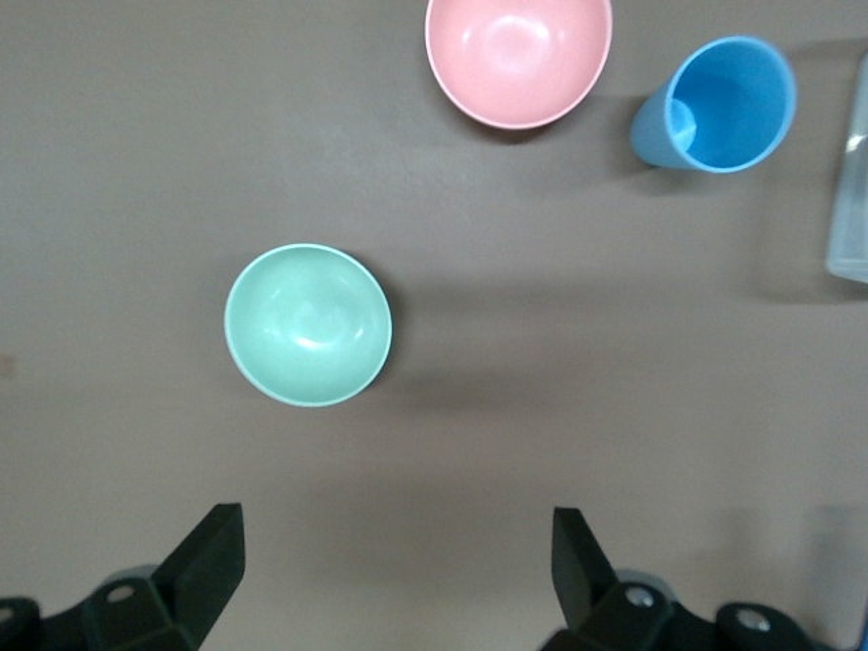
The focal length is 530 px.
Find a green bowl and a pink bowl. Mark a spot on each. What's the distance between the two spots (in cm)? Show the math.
Green bowl: at (308, 318), depth ≈ 47.3 cm
Pink bowl: at (517, 61), depth ≈ 42.2 cm
Difference in the image plane ≈ 27.5 cm
Depth difference = 47.3 − 42.2 = 5.1 cm
Straight-line distance = √(difference in the image plane² + depth difference²) = √(27.5² + 5.1²) = 28.0 cm
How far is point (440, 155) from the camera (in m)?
0.45
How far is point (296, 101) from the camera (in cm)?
43.9
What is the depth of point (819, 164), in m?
0.45
